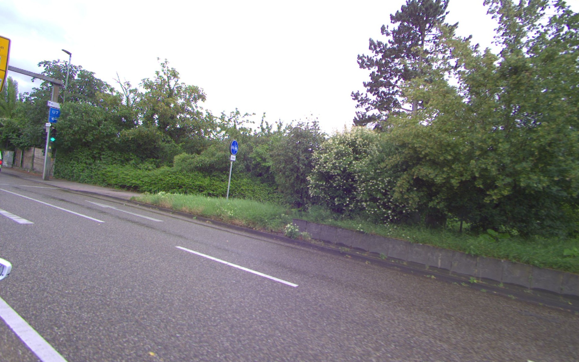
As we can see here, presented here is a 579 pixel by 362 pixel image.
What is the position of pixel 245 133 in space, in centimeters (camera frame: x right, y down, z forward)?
(-330, -389, 2153)

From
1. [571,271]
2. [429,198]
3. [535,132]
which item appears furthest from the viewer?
[429,198]

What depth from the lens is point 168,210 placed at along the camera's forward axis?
11940 mm

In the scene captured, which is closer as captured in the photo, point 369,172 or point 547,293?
point 547,293

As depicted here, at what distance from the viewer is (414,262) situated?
297 inches

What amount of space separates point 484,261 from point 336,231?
364cm

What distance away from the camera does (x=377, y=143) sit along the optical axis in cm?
900

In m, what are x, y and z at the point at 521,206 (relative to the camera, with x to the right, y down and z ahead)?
(5.56, 0.41, 7.18)

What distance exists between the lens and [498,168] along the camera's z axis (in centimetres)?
635

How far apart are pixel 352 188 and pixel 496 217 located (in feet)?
12.8

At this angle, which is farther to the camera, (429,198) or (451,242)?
(429,198)

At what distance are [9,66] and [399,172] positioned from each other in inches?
866

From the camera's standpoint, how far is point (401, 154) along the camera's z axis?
8.04 meters

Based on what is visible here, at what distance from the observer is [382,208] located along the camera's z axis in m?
8.45

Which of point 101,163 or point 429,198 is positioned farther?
point 101,163

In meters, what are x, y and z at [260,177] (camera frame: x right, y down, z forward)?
(-1.92, -0.71, 18.59)

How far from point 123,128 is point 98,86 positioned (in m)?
4.07

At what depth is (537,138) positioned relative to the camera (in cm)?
605

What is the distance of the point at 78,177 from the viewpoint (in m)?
19.8

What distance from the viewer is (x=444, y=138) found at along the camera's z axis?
672 centimetres

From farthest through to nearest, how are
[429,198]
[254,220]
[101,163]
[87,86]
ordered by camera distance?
[87,86]
[101,163]
[254,220]
[429,198]

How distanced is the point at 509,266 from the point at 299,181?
6305 mm

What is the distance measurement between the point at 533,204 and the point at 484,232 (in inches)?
50.1
